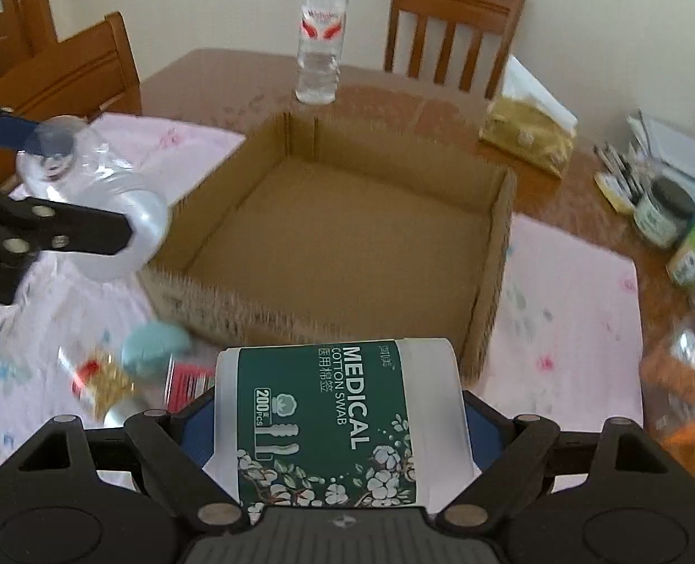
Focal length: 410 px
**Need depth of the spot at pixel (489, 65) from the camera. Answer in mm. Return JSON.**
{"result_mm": 1091}

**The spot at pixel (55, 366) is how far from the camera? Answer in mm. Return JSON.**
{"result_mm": 285}

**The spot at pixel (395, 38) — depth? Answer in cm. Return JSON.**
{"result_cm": 110.3}

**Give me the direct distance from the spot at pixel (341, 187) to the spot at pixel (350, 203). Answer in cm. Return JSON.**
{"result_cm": 2.7}

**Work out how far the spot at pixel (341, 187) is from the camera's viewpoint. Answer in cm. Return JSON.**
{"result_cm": 42.6}

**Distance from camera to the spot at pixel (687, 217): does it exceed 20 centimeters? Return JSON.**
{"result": true}

